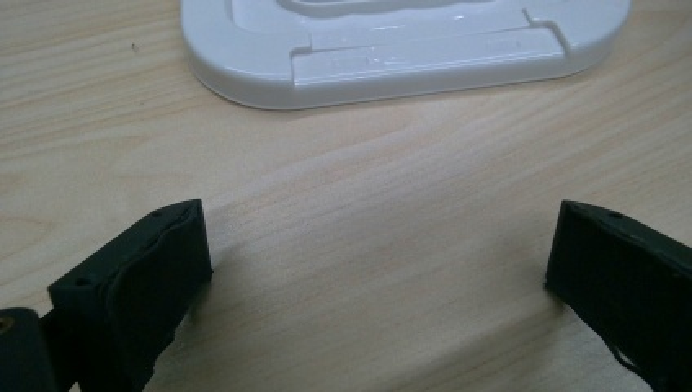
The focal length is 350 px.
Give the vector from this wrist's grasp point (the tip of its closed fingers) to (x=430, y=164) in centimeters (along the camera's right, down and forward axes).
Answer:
(1.7, -1.7, 0.0)

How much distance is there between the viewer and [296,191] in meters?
0.11

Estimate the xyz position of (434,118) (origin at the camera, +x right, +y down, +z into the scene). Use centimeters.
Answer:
(3.1, -2.6, 12.0)

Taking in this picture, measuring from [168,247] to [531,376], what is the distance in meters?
0.09

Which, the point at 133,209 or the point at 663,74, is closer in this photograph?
the point at 133,209

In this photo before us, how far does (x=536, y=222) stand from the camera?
0.10 meters

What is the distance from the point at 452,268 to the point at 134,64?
0.442 ft

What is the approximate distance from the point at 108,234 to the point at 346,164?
0.07 metres

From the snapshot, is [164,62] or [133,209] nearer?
[133,209]

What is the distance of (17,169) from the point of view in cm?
11.4

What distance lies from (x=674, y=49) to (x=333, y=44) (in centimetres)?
13.1

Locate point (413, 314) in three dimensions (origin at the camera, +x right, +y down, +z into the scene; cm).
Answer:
(1.8, 3.1, 9.3)

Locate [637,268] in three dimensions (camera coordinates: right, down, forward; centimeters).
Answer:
(5.4, 1.4, 6.5)

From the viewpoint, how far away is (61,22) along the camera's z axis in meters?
0.14

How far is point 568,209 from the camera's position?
7.8cm

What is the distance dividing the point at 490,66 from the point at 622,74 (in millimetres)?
54

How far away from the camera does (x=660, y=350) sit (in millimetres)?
62

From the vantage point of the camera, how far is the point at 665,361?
2.41 inches

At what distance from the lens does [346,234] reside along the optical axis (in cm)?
10.2

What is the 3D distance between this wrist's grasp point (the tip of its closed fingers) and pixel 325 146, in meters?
0.03

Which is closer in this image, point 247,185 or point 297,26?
point 247,185

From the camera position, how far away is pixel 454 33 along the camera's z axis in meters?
0.12

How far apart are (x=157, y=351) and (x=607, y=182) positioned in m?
0.13

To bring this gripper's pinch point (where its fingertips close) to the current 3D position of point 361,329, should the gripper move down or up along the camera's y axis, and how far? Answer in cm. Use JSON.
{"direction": "down", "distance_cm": 2.8}

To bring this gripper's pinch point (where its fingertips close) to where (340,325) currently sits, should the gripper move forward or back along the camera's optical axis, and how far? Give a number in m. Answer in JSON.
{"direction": "back", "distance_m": 0.021}
